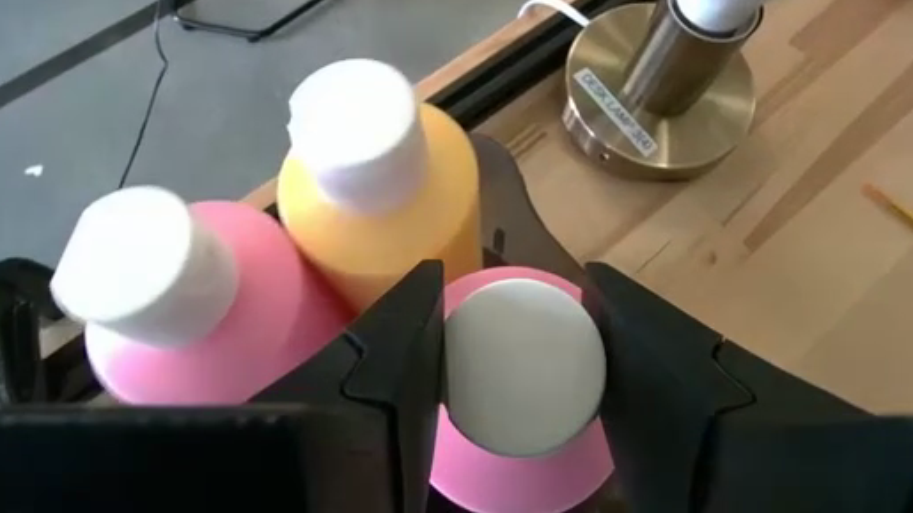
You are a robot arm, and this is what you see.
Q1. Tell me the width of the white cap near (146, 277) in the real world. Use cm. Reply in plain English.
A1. The width of the white cap near (146, 277) is 3.2 cm.

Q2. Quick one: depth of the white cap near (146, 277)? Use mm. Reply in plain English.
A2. The estimated depth of the white cap near (146, 277) from the camera is 100 mm.

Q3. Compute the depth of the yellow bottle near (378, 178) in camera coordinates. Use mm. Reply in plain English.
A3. In this image, the depth of the yellow bottle near (378, 178) is roughly 115 mm.

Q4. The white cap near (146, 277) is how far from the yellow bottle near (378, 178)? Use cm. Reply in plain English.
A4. The distance from the yellow bottle near (378, 178) to the white cap near (146, 277) is 4.5 cm.

